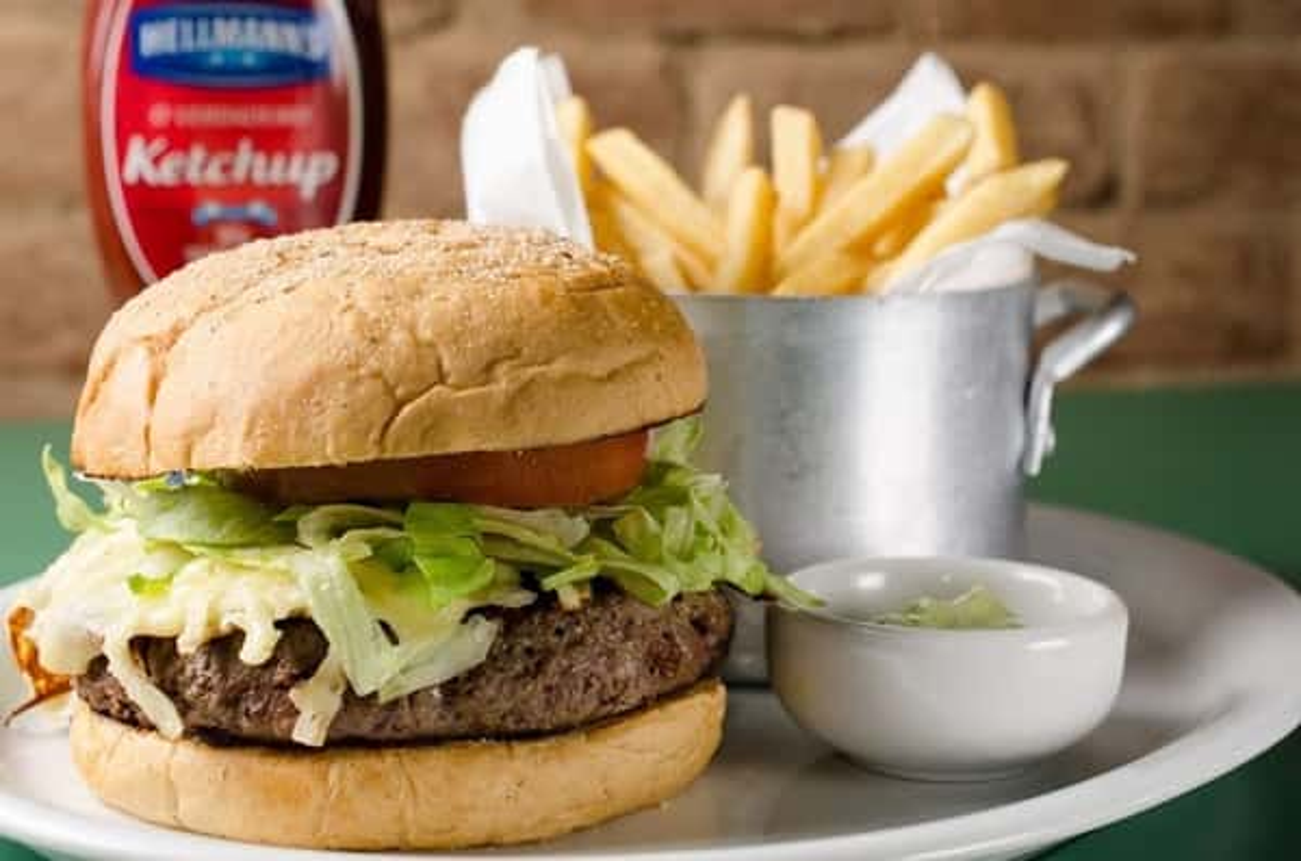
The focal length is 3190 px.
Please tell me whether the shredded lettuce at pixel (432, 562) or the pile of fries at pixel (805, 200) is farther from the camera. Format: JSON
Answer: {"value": "pile of fries"}
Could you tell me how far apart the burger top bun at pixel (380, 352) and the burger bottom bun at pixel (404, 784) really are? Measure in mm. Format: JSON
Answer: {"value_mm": 72}
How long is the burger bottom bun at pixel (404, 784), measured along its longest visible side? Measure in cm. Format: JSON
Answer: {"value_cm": 10.2}
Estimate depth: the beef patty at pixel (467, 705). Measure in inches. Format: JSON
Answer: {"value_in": 20.9}
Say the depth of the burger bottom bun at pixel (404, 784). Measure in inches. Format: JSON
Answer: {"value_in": 20.8}
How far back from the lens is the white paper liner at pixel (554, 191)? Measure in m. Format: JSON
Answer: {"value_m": 0.648}
